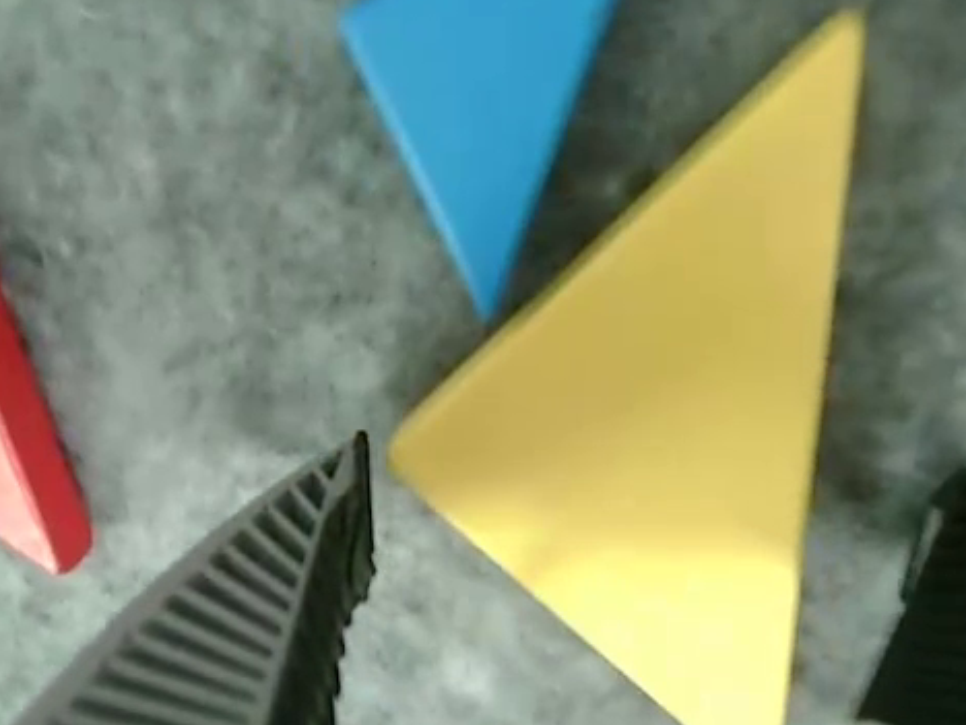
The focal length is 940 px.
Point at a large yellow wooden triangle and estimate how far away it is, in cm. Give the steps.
Position in the image: (696, 319)
Edge pixels: (464, 361), (821, 404)
Size in pixels = sqrt((821 - 464)^2 + (404 - 361)^2) = 360 px
Real size ≈ 3.7 cm
Depth = focal length * real size / size in pixels = 940 * 3.7 / 360 = 9.7 cm
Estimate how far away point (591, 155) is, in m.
0.097
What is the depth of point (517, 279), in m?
0.103
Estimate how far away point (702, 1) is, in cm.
9.0
